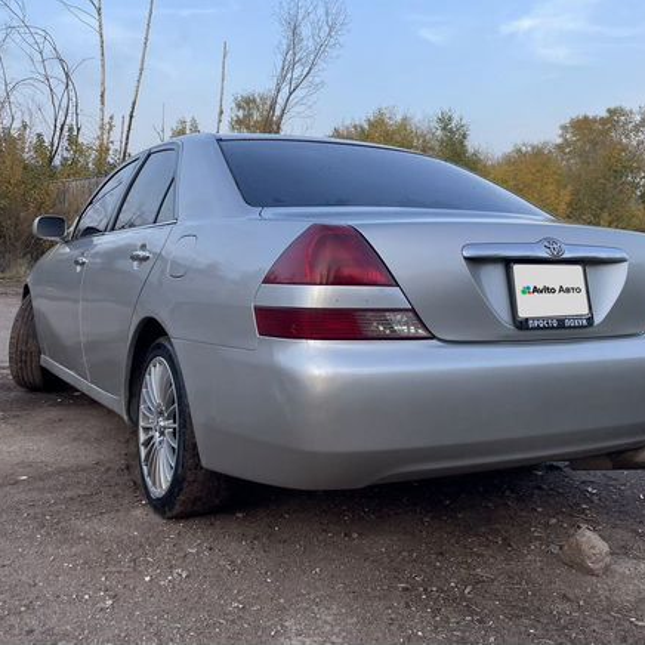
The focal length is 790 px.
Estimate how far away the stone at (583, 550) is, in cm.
252.9
